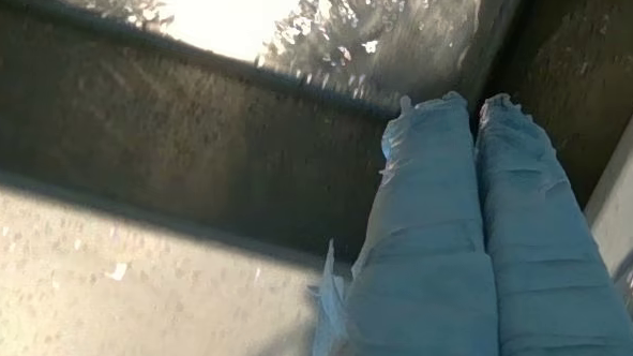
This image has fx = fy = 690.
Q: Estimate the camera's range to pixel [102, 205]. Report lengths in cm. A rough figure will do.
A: 33
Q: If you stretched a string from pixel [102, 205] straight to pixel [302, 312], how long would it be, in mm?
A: 109
